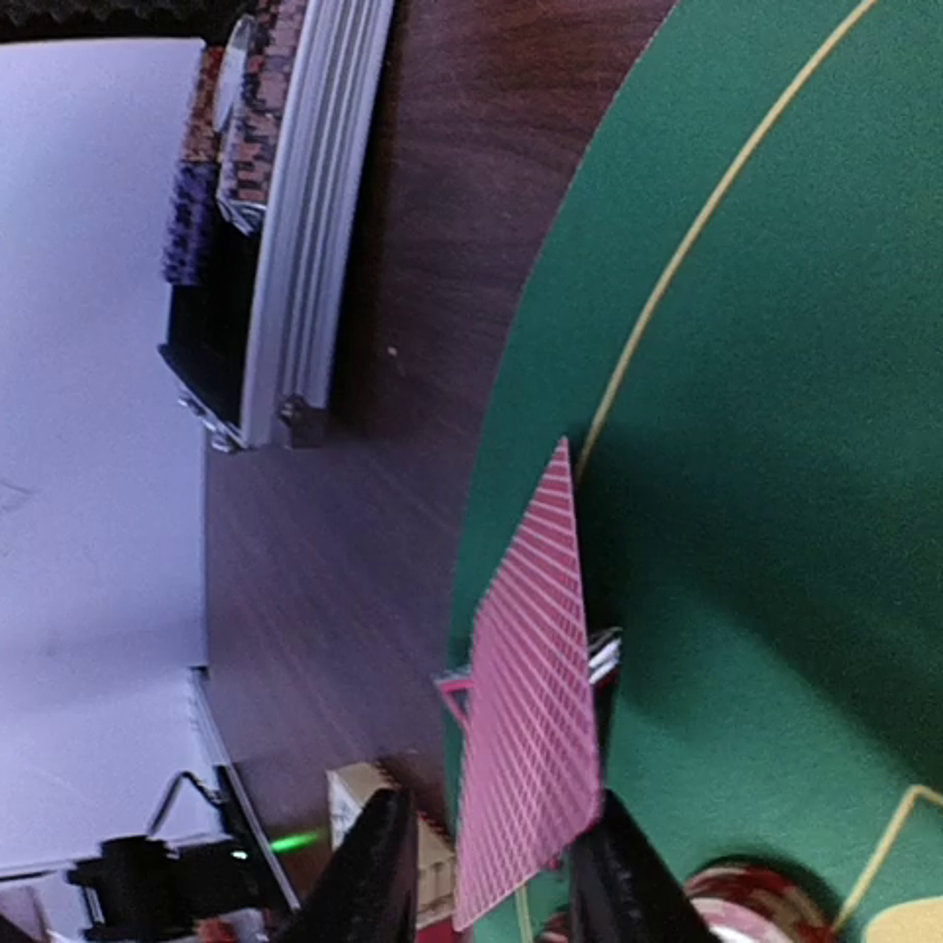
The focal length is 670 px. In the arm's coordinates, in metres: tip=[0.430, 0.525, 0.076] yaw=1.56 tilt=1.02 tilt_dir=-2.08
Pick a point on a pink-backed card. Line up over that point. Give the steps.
Pink-backed card: at (533, 755)
Where the gripper would land: (532, 809)
Offset right in the picture ≈ -0.006 m
Offset up in the picture ≈ 0.007 m
Picture right, in the arm's axes = (cos(yaw), sin(yaw)) = (cos(1.56), sin(1.56)) = (0.011, 1.000)
Picture up, in the arm's axes = (-sin(yaw), cos(yaw)) = (-1.000, 0.011)
Move = offset right × picture right + offset up × picture up = -0.006 × (0.011, 1.000) + 0.007 × (-1.000, 0.011) = (-0.007, -0.006) m
Goal = tip + move = (0.430, 0.525) + (-0.007, -0.006) = (0.423, 0.519) m
Distance to move = √((-0.007)² + (-0.006)²) = 0.009 m
Lined up before the move (within 0.02 m)? 0.009 < 0.02, so yes
